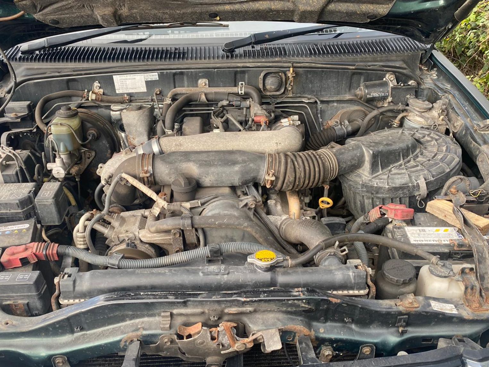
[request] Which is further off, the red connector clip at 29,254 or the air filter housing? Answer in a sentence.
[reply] Of the red connector clip at 29,254 and the air filter housing, the more distant from the viewpoint is the air filter housing.
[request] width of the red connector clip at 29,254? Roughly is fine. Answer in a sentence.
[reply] The width across the red connector clip at 29,254 works out to 38 mm.
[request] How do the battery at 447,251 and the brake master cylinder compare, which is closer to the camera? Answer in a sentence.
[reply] Measured from the camera, the closer of the battery at 447,251 and the brake master cylinder is the battery.
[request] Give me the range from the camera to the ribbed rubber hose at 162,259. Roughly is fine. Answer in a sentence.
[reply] From the lens, the ribbed rubber hose at 162,259 is about 1095 mm away.
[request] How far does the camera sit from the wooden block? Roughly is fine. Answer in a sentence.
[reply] In camera coordinates, the wooden block has a depth of 1204 mm.
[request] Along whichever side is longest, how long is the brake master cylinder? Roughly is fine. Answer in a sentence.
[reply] The overall length of the brake master cylinder works out to 185 mm.
